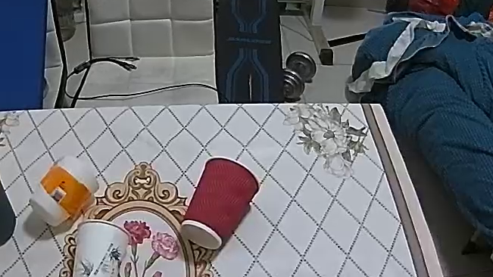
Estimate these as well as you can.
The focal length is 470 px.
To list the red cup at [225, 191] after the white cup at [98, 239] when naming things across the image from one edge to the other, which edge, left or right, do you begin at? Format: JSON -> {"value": "left"}
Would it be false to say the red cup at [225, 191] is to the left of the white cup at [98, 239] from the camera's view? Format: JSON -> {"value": "yes"}
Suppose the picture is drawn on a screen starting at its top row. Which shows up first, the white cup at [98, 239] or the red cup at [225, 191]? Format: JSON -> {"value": "the red cup"}
